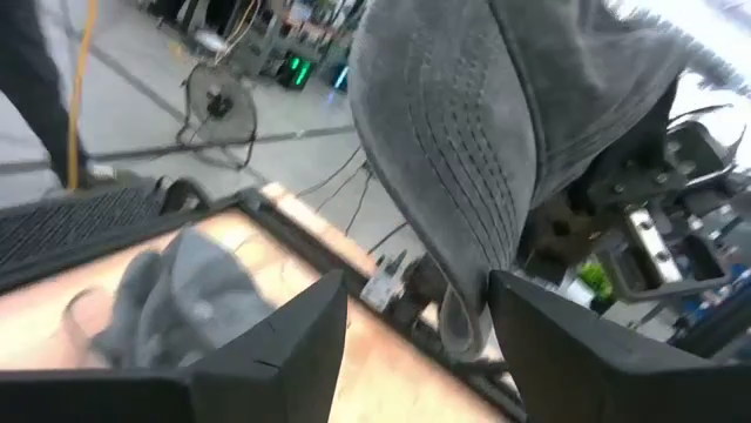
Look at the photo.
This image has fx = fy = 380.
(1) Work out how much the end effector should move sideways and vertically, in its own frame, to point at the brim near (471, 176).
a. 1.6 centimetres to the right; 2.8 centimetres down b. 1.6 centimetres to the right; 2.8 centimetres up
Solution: b.
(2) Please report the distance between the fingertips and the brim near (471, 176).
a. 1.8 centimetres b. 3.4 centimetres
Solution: b.
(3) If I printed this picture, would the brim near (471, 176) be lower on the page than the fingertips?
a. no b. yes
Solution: a.
